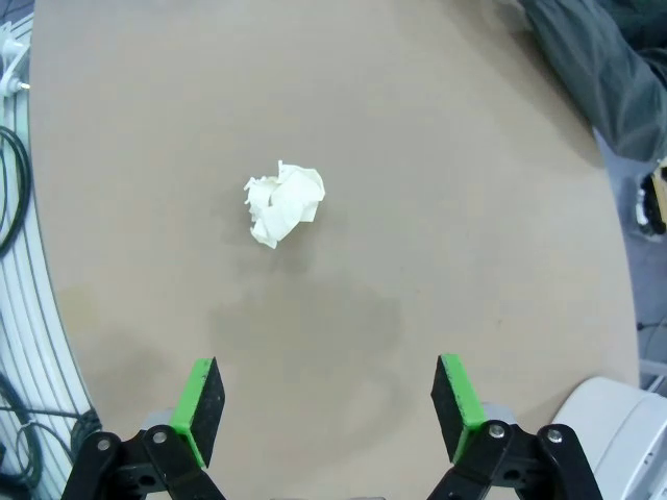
| the point at (404, 373)-to-point at (7, 225) depth gap | 74 mm |
| the point at (172, 343) distance from lens | 295 mm |
| far object the point at (609, 248) vs the point at (614, 24) | the point at (609, 248) |
